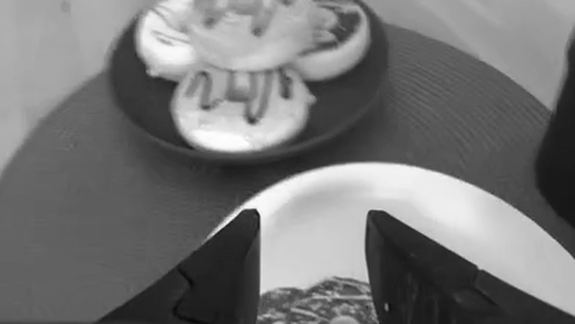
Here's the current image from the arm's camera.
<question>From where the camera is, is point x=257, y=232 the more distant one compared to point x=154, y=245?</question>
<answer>No</answer>
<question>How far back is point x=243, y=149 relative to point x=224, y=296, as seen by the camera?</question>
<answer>19.9 cm</answer>
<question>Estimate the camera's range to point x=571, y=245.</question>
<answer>24.6 cm</answer>
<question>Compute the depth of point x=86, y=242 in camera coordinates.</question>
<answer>25.7 cm</answer>
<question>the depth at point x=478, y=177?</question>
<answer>27.5 cm</answer>
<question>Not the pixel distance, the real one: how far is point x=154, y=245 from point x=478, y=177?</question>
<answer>19.6 cm</answer>
